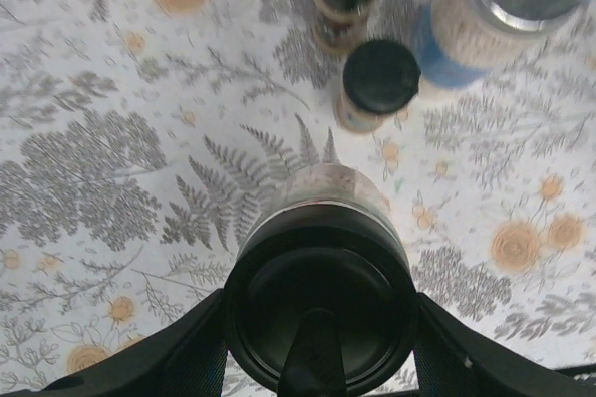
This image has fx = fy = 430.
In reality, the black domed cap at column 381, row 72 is 41mm wide.
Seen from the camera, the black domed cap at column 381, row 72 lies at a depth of 228mm.
